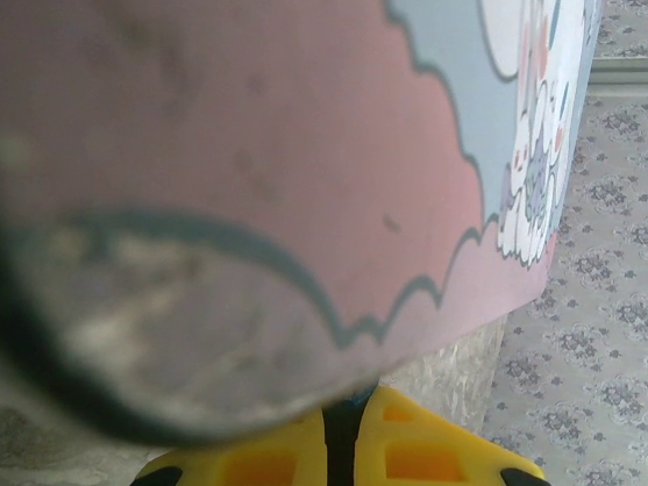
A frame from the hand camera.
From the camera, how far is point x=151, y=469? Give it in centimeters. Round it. 6 centimeters
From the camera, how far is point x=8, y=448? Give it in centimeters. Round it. 8 centimeters
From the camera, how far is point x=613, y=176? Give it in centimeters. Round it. 68 centimeters
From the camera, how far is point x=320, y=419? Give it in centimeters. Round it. 8 centimeters
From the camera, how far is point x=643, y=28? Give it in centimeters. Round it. 61 centimeters
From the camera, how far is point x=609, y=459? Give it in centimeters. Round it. 59 centimeters
